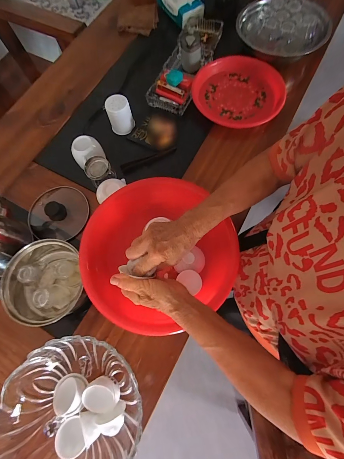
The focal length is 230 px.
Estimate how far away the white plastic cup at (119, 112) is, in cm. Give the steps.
Endpoints: (113, 94), (127, 135)
Actual size ≈ 11.9 cm
Apparent size = sqrt((127 - 113)^2 + (135 - 94)^2) = 43 px
Depth = focal length * actual size / apparent size = 230 * 11.9 / 43 = 63.7 cm
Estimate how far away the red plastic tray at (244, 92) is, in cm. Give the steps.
Endpoints: (190, 91), (286, 91)
Actual size ≈ 27.2 cm
Apparent size = 286 - 190 = 96 px
Depth = focal length * actual size / apparent size = 230 * 27.2 / 96 = 65.2 cm
